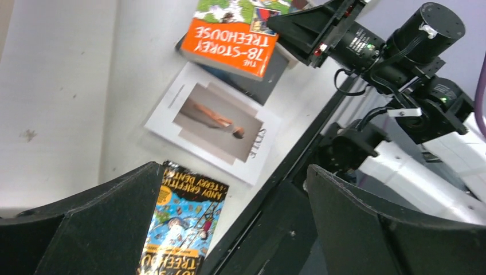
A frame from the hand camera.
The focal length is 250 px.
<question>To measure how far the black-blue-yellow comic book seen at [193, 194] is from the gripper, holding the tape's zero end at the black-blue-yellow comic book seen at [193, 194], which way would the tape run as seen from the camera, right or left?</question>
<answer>Right.</answer>
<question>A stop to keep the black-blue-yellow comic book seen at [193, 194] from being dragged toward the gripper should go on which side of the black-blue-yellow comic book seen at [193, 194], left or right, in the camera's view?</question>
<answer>Right.</answer>
